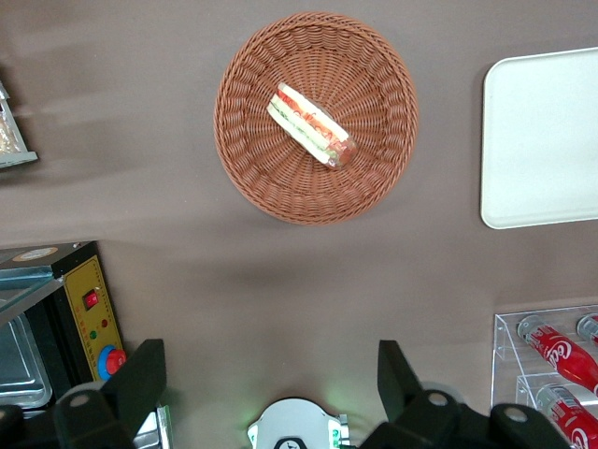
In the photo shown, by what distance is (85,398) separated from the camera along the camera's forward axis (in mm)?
105

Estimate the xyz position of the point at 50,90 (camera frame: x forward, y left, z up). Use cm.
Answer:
(56.1, 39.0, 21.6)

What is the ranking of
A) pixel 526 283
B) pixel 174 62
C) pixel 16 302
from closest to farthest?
1. pixel 16 302
2. pixel 174 62
3. pixel 526 283

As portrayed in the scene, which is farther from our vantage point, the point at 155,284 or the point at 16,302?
the point at 155,284

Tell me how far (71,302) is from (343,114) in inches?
19.86

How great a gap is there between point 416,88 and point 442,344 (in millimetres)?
461

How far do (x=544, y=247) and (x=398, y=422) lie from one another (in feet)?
2.181

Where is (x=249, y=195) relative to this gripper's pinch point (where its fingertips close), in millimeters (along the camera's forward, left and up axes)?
(390, 67, 105)

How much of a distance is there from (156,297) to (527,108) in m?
0.699

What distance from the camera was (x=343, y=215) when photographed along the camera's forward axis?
1.837ft

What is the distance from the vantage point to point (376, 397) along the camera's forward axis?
0.718 metres

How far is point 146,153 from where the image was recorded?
58.7cm

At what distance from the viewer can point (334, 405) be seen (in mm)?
725

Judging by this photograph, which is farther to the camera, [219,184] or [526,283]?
[526,283]

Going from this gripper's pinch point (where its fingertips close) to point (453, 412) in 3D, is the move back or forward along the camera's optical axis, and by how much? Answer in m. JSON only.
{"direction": "back", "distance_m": 0.065}

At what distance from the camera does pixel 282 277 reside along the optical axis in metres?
0.647

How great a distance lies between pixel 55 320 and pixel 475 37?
0.747 meters

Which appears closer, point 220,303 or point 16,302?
point 16,302

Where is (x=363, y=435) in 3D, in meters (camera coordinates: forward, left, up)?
(0.746, -0.129, -0.426)

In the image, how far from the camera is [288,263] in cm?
64.0

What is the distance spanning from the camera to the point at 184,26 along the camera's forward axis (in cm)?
53.4

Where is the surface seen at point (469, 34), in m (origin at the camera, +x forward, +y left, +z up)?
(0.533, -0.249, 0.289)

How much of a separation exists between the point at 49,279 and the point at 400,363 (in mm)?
556

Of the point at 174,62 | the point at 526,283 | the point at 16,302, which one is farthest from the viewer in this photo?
the point at 526,283

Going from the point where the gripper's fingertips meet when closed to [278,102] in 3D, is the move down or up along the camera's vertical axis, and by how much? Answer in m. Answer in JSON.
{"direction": "up", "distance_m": 0.236}

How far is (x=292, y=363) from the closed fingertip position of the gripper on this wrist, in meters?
0.573

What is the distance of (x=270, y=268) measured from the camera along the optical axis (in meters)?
0.643
